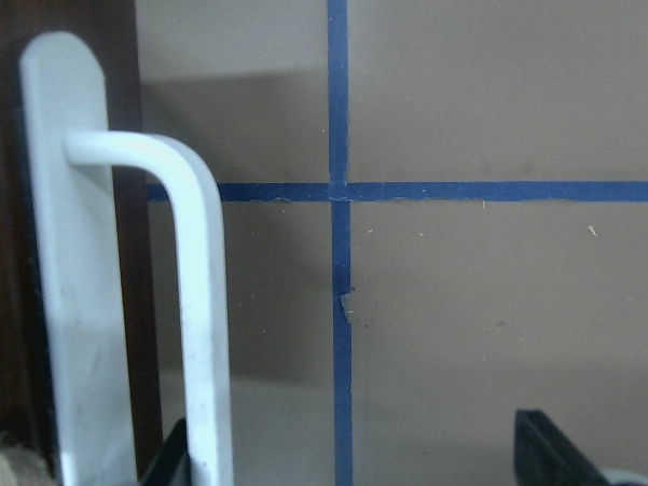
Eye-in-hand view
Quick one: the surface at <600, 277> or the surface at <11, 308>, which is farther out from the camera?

surface at <600, 277>

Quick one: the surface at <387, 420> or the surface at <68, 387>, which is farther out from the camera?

surface at <387, 420>

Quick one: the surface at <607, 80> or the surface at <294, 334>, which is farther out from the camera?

surface at <294, 334>

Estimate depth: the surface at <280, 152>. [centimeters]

25.9

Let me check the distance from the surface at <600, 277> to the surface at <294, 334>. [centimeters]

15.8

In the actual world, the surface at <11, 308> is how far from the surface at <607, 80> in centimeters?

25.1

